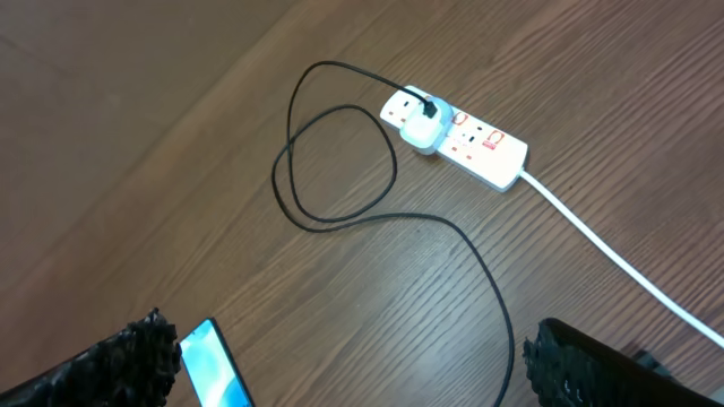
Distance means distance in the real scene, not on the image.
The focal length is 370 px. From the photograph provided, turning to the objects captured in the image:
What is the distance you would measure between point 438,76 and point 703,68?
0.31 metres

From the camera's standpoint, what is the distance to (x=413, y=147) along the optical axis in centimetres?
48.4

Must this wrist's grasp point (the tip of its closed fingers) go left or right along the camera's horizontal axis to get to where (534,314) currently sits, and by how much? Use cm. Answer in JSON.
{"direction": "right", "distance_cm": 20.0}

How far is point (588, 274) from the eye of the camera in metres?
0.41

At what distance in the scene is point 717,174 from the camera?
0.39 meters

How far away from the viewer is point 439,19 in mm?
568

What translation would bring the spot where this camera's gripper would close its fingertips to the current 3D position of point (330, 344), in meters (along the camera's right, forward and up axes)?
(-0.037, 0.396, -0.156)

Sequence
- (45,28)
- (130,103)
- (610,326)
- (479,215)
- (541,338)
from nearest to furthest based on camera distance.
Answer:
(541,338)
(610,326)
(479,215)
(45,28)
(130,103)

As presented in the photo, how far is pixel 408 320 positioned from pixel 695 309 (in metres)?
0.29

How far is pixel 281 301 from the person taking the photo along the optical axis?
1.758ft

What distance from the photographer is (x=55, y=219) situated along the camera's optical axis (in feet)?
2.40

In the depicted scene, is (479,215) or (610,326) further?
(479,215)

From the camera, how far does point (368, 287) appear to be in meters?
0.49

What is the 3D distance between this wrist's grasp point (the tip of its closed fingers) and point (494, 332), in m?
0.38

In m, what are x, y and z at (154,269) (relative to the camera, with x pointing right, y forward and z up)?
(-0.361, 0.646, -0.120)

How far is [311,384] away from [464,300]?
231mm

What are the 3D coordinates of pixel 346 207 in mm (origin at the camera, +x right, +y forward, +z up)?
(-17, 538, -8)

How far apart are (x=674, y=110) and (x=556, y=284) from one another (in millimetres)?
243

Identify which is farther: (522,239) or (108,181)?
(108,181)

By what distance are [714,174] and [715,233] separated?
0.06 metres

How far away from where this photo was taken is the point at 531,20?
0.51 meters

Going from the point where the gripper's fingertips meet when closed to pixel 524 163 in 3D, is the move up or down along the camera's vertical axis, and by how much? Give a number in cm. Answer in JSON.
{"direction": "up", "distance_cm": 8.2}

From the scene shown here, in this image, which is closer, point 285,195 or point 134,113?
point 285,195

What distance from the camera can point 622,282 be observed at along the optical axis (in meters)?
0.39

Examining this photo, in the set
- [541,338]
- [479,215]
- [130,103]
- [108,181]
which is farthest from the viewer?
[108,181]

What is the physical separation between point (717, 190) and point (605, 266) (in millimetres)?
136

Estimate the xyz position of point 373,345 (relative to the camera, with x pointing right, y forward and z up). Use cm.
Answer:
(2.0, 47.0, -18.4)
